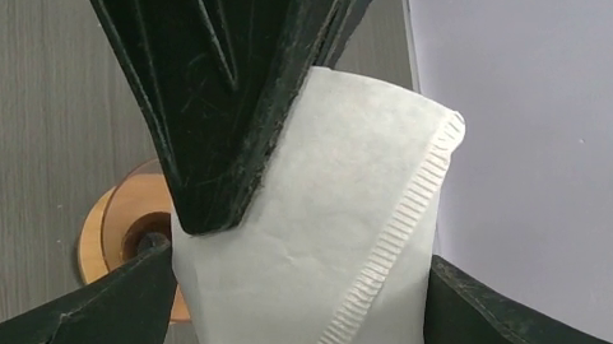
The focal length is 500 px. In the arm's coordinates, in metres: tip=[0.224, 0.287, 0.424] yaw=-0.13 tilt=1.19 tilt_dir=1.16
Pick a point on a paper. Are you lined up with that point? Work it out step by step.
Paper: pixel (305, 297)
Spot straight below the gripper: (293, 260)
Offset right in the picture ≈ -0.011 m, after correcting for the viewing angle (in raw pixels, the point is right of the landing spot)
Offset up in the picture ≈ -0.013 m
Picture right, in the arm's axes = (cos(yaw), sin(yaw)) = (cos(-0.13), sin(-0.13)) = (0.992, -0.130)
Picture up, in the arm's axes = (-sin(yaw), cos(yaw)) = (0.130, 0.992)
Move = offset right × picture right + offset up × picture up = -0.011 × (0.992, -0.130) + (-0.013) × (0.130, 0.992) = (-0.013, -0.011) m
New position = tip + move = (0.224, 0.287) + (-0.013, -0.011) = (0.211, 0.276) m
Length of the move = √((-0.013)² + (-0.011)²) = 0.017 m
Lined up (within 0.02 m)? 0.017 < 0.02, so yes
